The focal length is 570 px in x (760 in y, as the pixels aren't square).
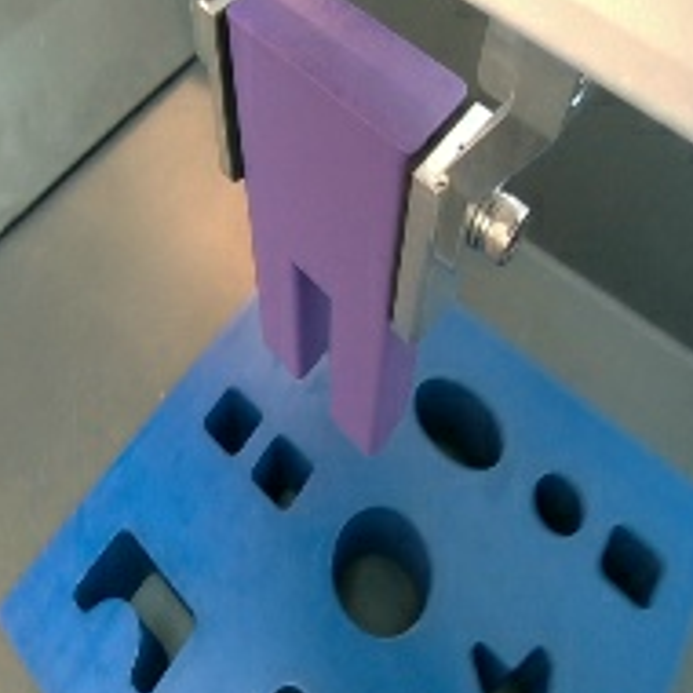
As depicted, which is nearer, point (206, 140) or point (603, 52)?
point (603, 52)

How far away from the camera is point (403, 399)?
0.18 m

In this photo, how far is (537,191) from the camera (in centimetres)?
37.3

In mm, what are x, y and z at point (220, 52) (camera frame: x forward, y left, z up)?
(132, 30, 52)

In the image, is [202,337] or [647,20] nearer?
[647,20]

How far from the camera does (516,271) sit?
1.252 ft

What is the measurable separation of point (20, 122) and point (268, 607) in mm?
333

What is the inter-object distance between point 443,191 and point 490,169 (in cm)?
1.1

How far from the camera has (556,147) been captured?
35.3 cm

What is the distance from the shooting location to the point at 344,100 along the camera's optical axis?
115 millimetres

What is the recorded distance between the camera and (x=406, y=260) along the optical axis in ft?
0.40

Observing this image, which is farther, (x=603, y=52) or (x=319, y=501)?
(x=319, y=501)

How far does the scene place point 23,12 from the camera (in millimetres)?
400

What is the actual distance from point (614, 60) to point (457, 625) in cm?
20.1

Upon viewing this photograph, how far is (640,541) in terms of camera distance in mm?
257

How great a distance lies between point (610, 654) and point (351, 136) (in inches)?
7.87

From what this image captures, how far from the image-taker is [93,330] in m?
0.36

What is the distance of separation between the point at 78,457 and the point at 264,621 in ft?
0.50

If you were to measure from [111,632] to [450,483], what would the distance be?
0.512ft

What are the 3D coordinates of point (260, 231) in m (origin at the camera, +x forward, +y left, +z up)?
(0.162, 0.025, 0.025)

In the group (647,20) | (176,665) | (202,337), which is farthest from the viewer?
(202,337)

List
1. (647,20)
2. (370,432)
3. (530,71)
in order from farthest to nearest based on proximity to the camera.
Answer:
(370,432)
(530,71)
(647,20)

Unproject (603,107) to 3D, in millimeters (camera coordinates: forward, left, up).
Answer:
(326, -142, 100)
